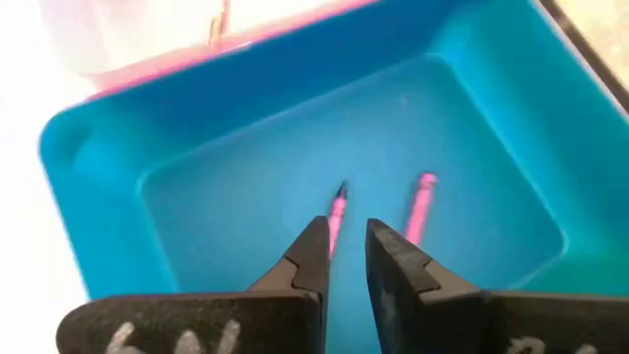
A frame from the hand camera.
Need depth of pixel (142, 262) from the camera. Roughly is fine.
The range from the camera to pixel (142, 262) is 165 mm.

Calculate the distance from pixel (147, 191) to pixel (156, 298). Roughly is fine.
The Euclidean distance from pixel (147, 191) to pixel (156, 298) measures 176 mm.

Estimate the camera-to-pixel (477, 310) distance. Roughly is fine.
Seen from the camera, pixel (477, 310) lies at a depth of 42 mm.

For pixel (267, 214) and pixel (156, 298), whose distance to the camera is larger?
Of pixel (267, 214) and pixel (156, 298), the more remote from the camera is pixel (267, 214).

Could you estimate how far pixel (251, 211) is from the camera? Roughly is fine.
Pixel (251, 211) sits 192 mm from the camera.

